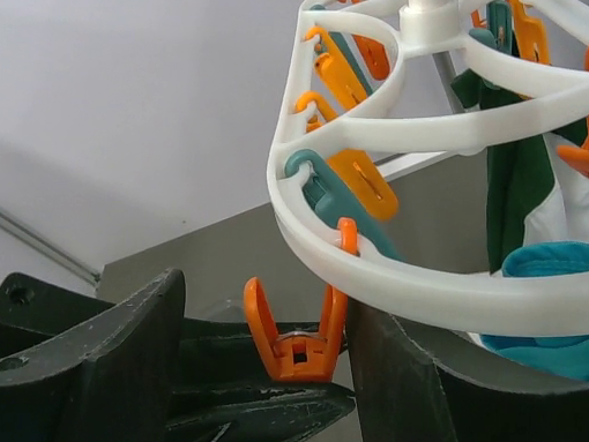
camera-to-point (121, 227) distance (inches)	40.9
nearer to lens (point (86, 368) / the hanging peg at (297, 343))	point (86, 368)
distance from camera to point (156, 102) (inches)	30.6
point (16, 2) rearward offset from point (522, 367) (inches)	21.9
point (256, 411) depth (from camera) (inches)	5.8
